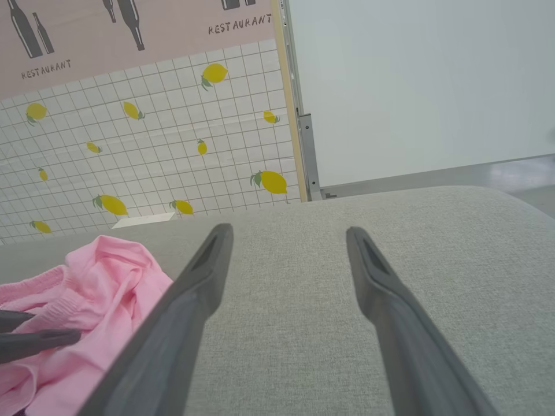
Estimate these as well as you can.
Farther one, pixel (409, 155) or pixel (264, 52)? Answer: pixel (409, 155)
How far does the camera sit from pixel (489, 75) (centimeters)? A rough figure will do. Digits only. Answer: 89
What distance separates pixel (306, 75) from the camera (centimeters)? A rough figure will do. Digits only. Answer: 92
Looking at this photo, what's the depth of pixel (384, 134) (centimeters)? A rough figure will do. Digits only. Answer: 100
